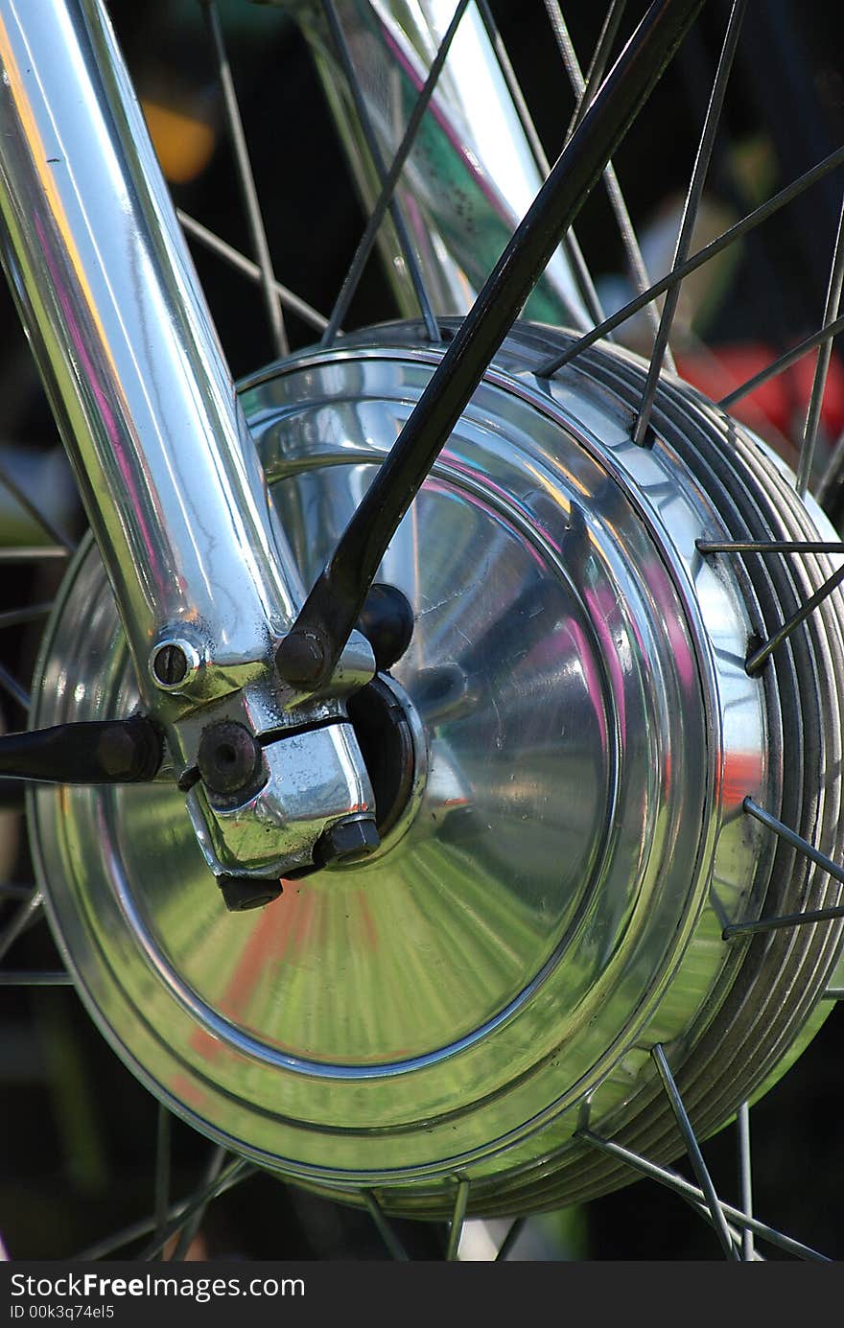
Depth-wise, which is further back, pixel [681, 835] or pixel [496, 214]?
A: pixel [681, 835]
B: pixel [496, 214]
B: pixel [496, 214]
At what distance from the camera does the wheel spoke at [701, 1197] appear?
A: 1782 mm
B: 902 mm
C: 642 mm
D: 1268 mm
C: 642 mm
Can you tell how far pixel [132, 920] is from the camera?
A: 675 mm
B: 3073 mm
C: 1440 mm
A: 675 mm
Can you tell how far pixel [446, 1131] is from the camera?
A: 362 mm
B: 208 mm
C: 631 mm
C: 631 mm
